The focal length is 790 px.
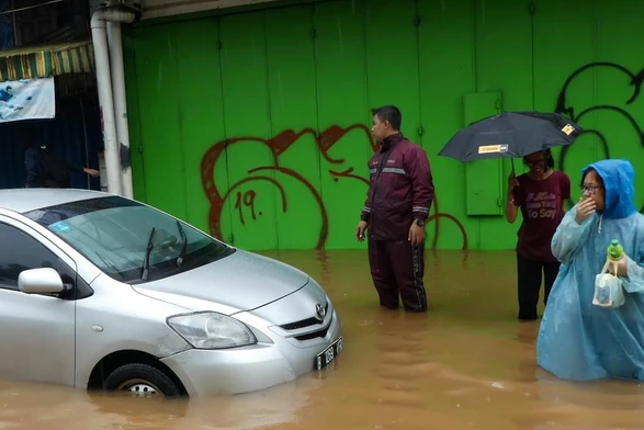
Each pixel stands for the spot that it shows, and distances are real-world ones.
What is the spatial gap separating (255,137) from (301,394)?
6.45 meters

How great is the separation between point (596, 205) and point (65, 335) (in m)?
3.19

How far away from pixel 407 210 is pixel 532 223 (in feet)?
3.23

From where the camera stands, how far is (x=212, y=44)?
10.8m

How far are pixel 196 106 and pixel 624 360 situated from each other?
7.45 meters

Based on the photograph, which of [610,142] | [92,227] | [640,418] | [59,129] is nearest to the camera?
[640,418]

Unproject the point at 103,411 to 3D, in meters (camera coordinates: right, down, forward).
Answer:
(-1.28, 1.16, 4.54)

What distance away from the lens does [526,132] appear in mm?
5864

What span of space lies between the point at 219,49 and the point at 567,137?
6.08m

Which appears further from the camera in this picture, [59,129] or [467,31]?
[59,129]

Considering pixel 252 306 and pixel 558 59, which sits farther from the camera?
pixel 558 59

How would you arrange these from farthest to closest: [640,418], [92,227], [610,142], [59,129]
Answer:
1. [59,129]
2. [610,142]
3. [92,227]
4. [640,418]

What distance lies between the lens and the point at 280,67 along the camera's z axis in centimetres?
1046

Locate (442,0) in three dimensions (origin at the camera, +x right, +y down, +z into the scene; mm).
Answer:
(1418, -2552, 9698)

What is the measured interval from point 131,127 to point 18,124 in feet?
7.80

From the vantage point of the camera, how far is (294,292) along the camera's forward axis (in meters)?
5.13

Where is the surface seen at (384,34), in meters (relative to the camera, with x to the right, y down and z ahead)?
(0.76, -2.23, 9.97)

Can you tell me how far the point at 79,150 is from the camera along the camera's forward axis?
39.0ft

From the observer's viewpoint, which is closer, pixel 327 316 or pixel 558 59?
pixel 327 316

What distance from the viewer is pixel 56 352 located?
474 centimetres

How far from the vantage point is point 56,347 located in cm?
473

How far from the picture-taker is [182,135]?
435 inches

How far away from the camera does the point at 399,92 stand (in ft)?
32.7
